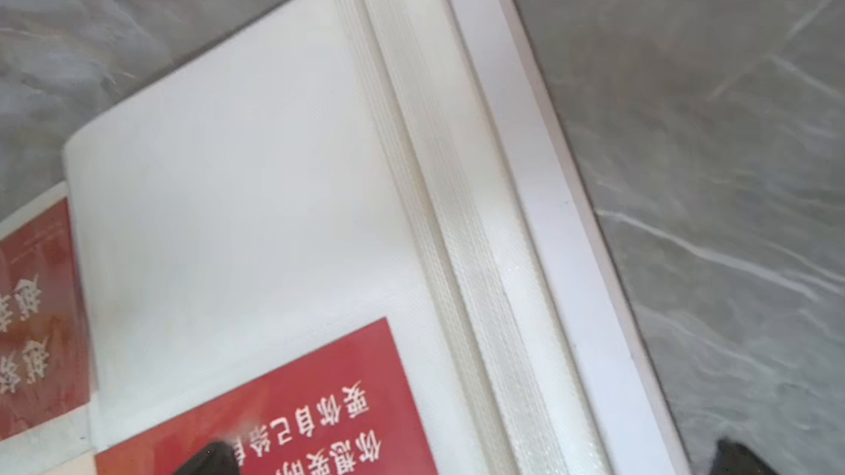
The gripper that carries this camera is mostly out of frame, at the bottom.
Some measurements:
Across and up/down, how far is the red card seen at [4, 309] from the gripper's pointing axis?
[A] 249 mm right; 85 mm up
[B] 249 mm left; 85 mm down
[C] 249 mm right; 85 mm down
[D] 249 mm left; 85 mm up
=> B
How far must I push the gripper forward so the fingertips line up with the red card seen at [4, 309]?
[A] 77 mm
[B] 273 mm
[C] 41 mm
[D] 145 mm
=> D
